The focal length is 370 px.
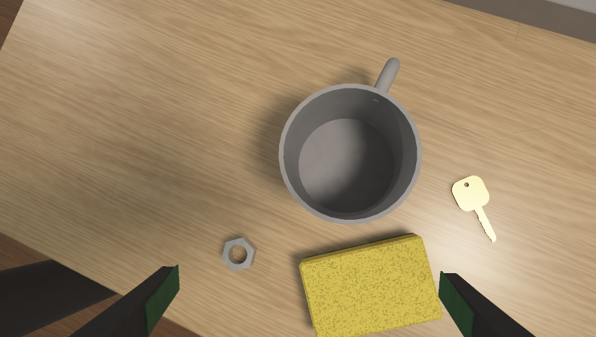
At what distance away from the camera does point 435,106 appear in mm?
323

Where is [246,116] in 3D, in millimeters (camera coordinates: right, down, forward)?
(-47, -48, 341)

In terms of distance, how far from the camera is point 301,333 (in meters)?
0.32

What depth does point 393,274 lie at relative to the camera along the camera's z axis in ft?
0.95

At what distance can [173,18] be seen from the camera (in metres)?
0.35

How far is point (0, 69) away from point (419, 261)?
43.4 cm

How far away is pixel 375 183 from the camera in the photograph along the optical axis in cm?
32.0

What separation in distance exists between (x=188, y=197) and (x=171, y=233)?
36 millimetres

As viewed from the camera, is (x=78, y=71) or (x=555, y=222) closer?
(x=555, y=222)

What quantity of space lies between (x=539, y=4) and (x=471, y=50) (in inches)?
2.20

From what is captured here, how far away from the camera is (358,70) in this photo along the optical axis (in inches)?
13.10

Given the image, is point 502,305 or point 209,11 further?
point 209,11

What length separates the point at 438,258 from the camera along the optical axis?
314 millimetres

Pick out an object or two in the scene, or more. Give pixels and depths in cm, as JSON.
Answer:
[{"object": "mug", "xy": [351, 152], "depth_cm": 32.4}, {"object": "sponge", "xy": [370, 287], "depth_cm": 29.0}, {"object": "key", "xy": [473, 200], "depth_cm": 31.1}, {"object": "nut", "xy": [230, 258], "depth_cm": 32.4}]

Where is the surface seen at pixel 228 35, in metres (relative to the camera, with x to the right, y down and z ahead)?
(-0.065, -0.125, 0.348)

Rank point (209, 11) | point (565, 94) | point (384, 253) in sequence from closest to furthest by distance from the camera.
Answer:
1. point (384, 253)
2. point (565, 94)
3. point (209, 11)

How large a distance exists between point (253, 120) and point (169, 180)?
0.10 m

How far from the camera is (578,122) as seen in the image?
0.31 meters
